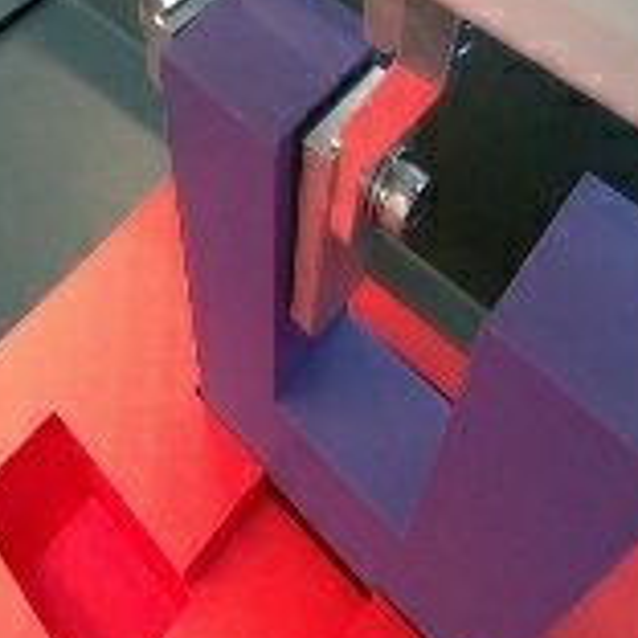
Let me check the distance from the spot at pixel x=92, y=476 to the spot at pixel x=169, y=255. [cm]
Answer: A straight line from the spot at pixel x=92, y=476 to the spot at pixel x=169, y=255 would be 6.5 centimeters long.
Kindly provide the distance between the spot at pixel x=108, y=255 and the spot at pixel x=177, y=431. [cm]
Answer: As the crow flies, the spot at pixel x=108, y=255 to the spot at pixel x=177, y=431 is 6.5 centimeters.
how about the spot at pixel x=484, y=480, is it farther than 20 centimeters from the camera
Answer: Nope
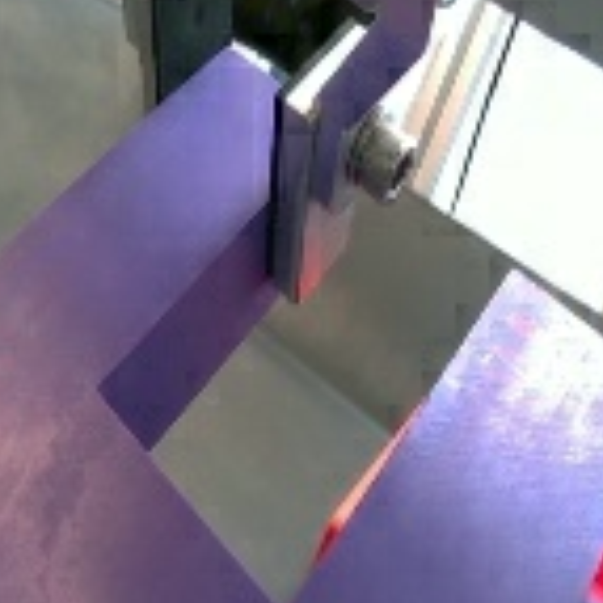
Let me check the distance from the spot at pixel x=567, y=132 to the spot at pixel x=153, y=6. [cm]
Answer: A straight line from the spot at pixel x=567, y=132 to the spot at pixel x=153, y=6 would be 117.8 centimeters long.
Kindly provide the distance between the spot at pixel x=592, y=356 and the spot at pixel x=73, y=364. [cm]
Answer: As the crow flies, the spot at pixel x=592, y=356 to the spot at pixel x=73, y=364 is 13.0 centimeters.
how about the spot at pixel x=48, y=276, is it farther than 30 centimeters from the camera
Answer: Nope
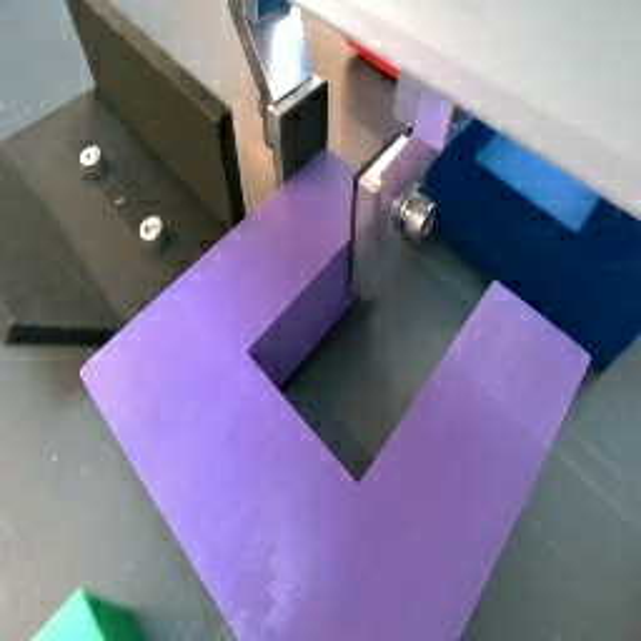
Let me check the distance from the spot at pixel x=266, y=204 to the spot at pixel x=199, y=444. [cm]
Answer: A straight line from the spot at pixel x=266, y=204 to the spot at pixel x=199, y=444 would be 6.7 centimeters long.
Kindly provide the distance between the spot at pixel x=389, y=186 and the spot at pixel x=512, y=411. [cm]
Answer: As the crow flies, the spot at pixel x=389, y=186 to the spot at pixel x=512, y=411 is 5.6 centimeters.
how about the spot at pixel x=356, y=469, is it farther than 17 centimeters from the camera
Answer: Nope
